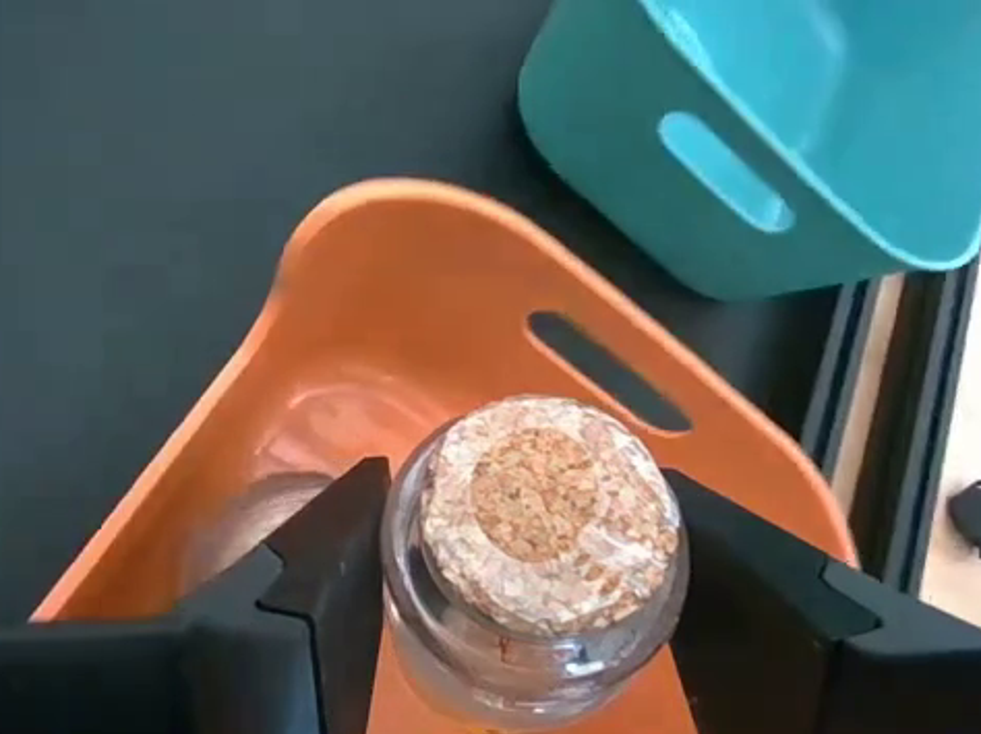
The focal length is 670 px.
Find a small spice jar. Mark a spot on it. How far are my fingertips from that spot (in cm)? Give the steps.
Where the fingertips would meet: pixel (535, 488), depth ≈ 10.9 cm
Small spice jar: pixel (532, 520), depth ≈ 7.6 cm
Ahead = object depth - fingertip depth = 7.6 - 10.9 = -3.3 cm
Right of the fingertips ≈ -0.3 cm
Down from the fingertips ≈ -0.2 cm
Total distance = √(ahead² + right² + down²) = √((-3.3)² + (-0.3)² + (-0.2)²) = 3.3 cm
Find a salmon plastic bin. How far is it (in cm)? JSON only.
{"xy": [390, 342], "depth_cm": 17.4}
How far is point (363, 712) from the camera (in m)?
0.074
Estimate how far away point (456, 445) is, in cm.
8.1
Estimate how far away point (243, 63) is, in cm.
19.9
